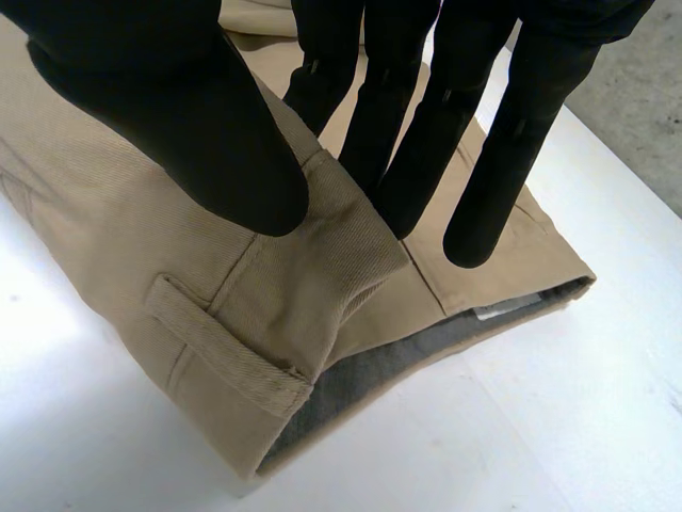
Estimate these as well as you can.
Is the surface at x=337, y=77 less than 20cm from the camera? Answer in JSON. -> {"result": true}
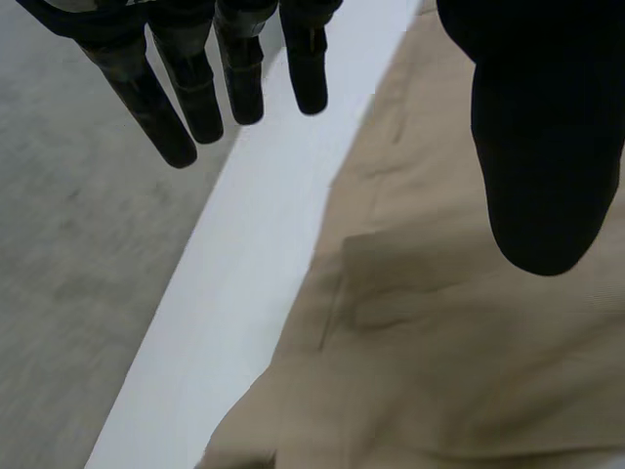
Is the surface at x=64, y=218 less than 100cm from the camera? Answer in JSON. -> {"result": true}
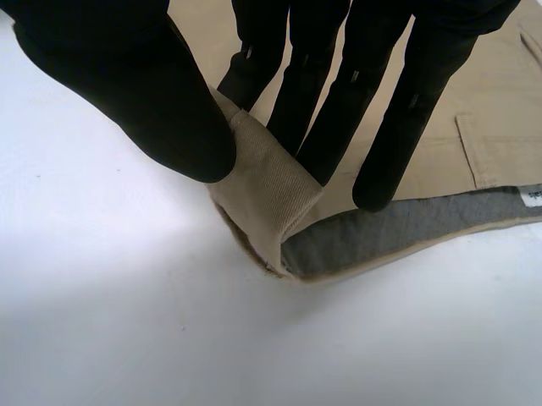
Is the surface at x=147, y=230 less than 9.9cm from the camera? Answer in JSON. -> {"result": false}
